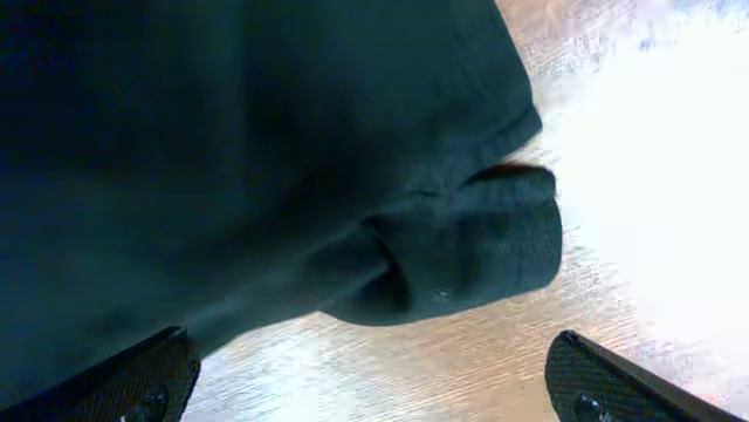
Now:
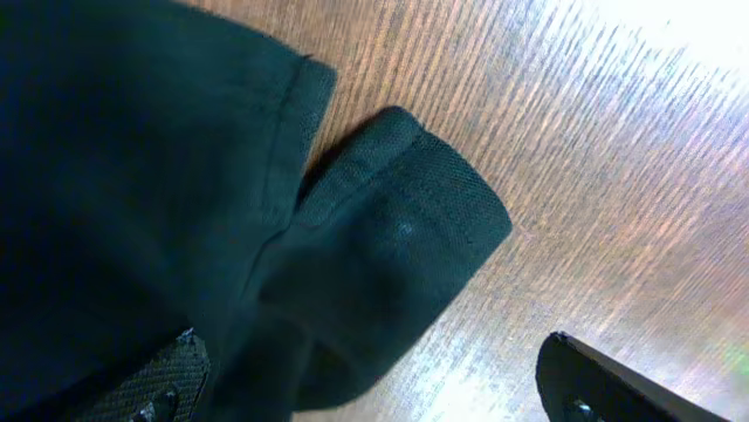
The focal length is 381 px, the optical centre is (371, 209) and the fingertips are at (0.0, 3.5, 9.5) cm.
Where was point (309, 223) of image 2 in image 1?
[455, 201]
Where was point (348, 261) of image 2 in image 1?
[449, 240]
